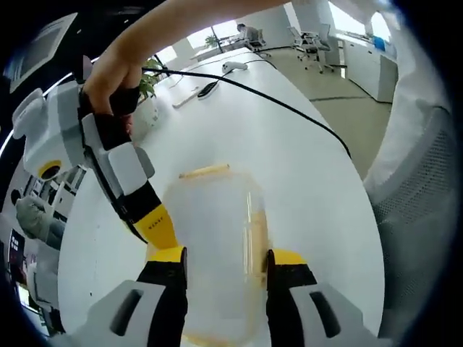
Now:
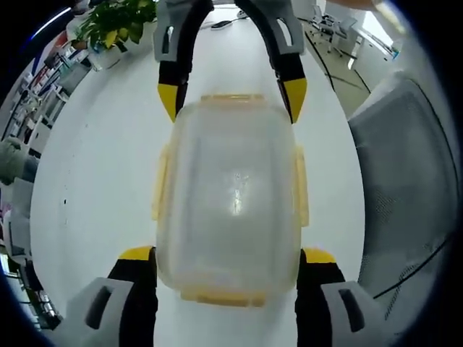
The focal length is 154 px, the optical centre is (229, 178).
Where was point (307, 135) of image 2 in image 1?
[318, 250]
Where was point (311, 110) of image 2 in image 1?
[323, 207]
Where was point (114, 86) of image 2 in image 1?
hidden
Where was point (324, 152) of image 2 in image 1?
[340, 264]
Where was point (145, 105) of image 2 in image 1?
hidden
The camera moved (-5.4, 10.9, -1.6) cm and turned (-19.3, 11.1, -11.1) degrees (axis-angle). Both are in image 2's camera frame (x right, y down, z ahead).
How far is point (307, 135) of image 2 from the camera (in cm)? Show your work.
Match in image 1: (318, 250)
Lens distortion: too large to triangulate
Depth ~ 19.8 cm
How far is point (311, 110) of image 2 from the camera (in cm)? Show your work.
Match in image 1: (323, 207)
Lens distortion: too large to triangulate
Depth ~ 21.2 cm
